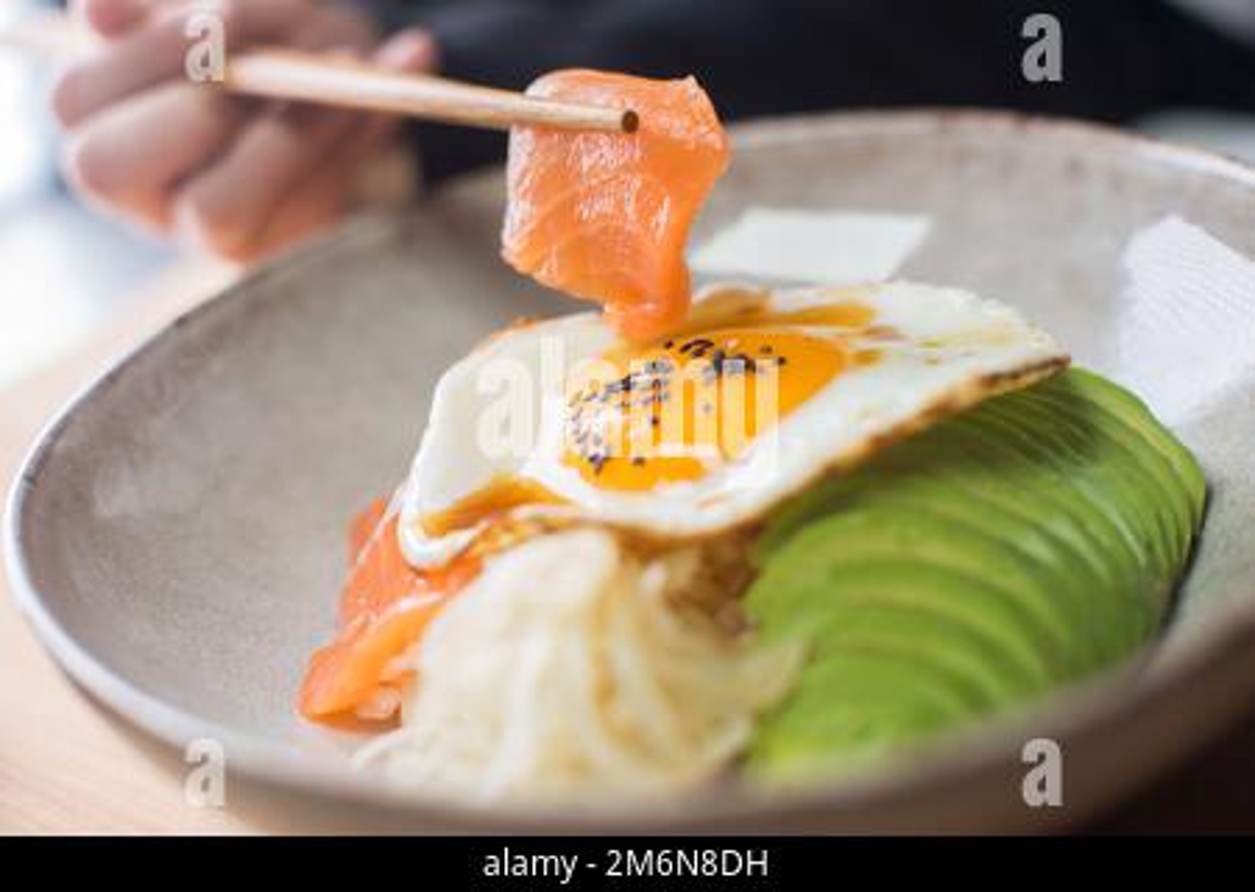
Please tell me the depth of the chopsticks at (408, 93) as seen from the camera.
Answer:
approx. 41.4 cm
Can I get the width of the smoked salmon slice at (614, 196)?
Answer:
approx. 3.2 cm
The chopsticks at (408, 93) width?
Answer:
approx. 0.7 cm
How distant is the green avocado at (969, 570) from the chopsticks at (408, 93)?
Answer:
approx. 15.3 cm
